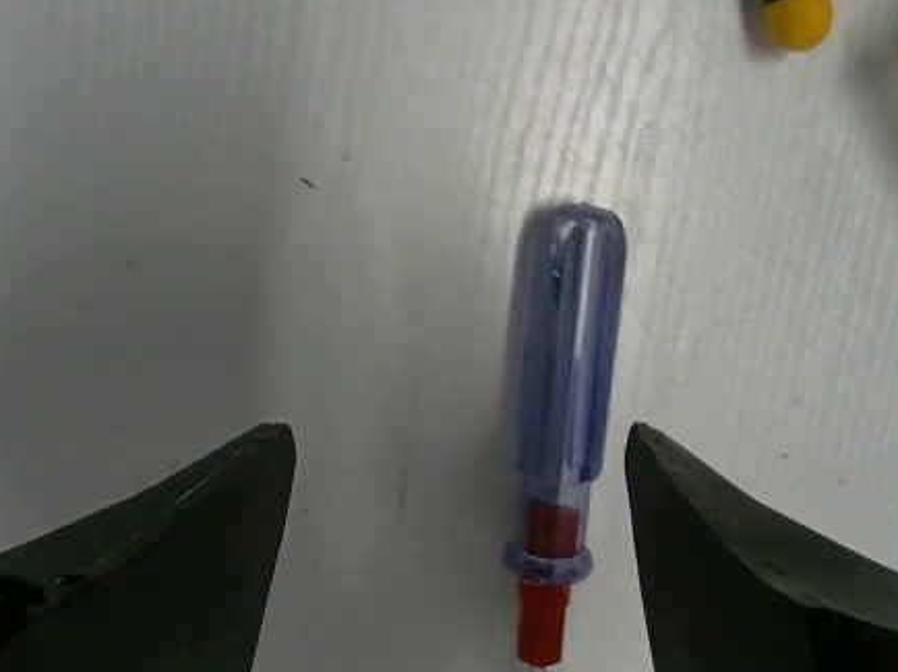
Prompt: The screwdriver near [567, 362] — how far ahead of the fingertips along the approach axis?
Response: about 2.7 centimetres

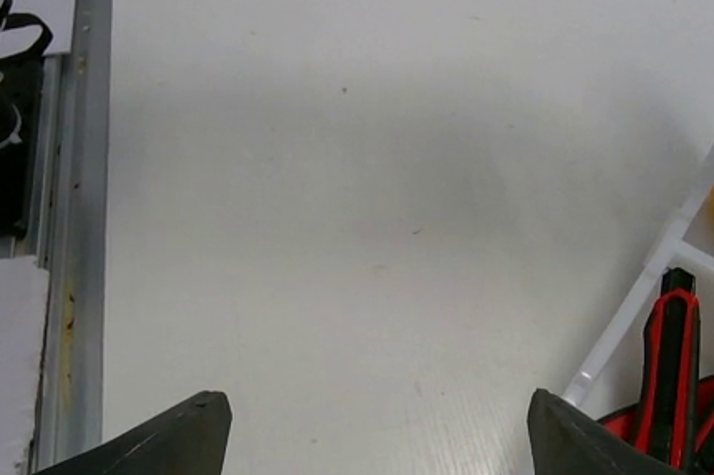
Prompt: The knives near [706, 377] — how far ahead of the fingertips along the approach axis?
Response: about 16.8 centimetres

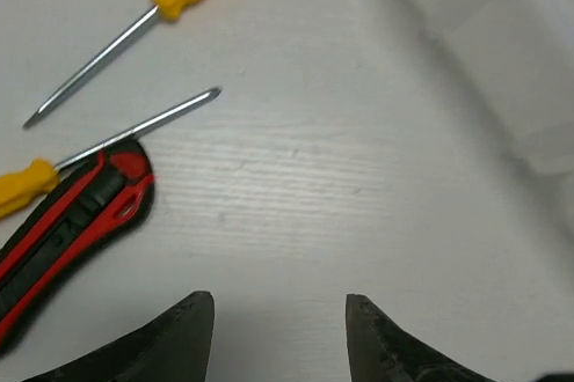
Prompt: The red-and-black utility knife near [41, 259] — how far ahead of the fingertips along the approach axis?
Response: about 5.3 centimetres

